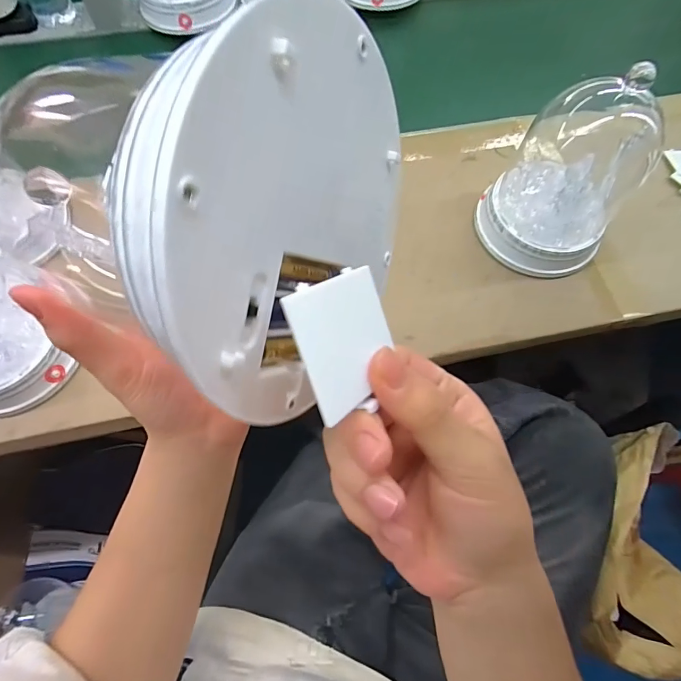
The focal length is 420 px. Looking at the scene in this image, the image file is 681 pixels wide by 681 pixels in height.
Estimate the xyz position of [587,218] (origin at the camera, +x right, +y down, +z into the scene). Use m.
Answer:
(0.285, -0.140, 0.489)

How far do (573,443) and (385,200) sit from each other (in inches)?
13.87

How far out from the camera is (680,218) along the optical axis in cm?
57.3

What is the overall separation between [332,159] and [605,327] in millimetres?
469

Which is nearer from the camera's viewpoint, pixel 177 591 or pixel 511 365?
pixel 177 591

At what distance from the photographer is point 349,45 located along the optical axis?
0.513ft

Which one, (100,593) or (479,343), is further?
(479,343)

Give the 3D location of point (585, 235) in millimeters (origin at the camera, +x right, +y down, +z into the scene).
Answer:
(287, -123, 496)

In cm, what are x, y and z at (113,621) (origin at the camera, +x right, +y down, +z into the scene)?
(-14.6, 18.1, 27.2)

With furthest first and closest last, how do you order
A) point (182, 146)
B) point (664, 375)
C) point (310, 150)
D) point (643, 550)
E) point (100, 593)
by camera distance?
point (664, 375) → point (643, 550) → point (100, 593) → point (310, 150) → point (182, 146)

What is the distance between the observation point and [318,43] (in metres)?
0.141

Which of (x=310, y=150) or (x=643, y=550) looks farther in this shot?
(x=643, y=550)

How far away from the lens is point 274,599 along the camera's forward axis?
42.1 cm

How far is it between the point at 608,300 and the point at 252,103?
0.537m

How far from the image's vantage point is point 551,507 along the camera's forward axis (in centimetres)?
42.4

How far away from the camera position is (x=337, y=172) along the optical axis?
0.175 meters

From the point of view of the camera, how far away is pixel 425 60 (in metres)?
0.789

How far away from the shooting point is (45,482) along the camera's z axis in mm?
821

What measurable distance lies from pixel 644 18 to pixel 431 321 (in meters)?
0.797

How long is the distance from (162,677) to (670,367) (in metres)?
1.289

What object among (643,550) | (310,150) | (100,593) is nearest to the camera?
(310,150)

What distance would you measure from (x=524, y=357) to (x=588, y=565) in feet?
2.383

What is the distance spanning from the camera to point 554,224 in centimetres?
48.7
